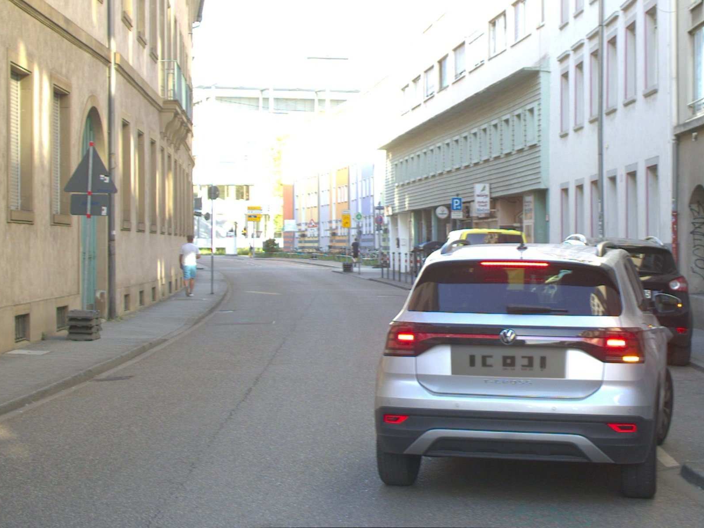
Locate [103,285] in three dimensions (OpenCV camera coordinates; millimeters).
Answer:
(-4699, 408, 28503)

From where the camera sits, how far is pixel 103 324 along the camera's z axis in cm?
2328

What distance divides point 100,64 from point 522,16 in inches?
965

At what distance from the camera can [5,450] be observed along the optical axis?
36.3ft

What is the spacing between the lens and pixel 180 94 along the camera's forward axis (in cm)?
3854

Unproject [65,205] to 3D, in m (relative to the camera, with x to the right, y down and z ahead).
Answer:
(-4.54, -0.92, 23.93)

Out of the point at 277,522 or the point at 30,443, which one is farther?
the point at 30,443

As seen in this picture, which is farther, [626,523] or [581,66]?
[581,66]

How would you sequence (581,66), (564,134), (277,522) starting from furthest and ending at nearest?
(564,134), (581,66), (277,522)

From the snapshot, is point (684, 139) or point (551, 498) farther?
point (684, 139)

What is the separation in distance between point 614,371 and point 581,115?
109 ft

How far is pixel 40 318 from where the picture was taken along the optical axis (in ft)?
73.1

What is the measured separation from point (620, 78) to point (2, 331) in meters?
19.0

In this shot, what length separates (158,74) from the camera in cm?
3387

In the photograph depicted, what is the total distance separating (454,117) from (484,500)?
52.6 m

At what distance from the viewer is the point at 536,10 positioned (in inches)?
1864

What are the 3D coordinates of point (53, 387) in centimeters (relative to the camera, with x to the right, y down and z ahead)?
(-316, 130, 1599)

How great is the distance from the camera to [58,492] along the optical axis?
9192mm

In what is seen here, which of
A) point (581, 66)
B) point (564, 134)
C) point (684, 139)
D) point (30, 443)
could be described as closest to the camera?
point (30, 443)

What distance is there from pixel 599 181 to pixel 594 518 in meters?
29.6

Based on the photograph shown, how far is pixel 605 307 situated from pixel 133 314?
1959 cm

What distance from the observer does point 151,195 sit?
112 feet

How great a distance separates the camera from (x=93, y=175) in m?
23.5
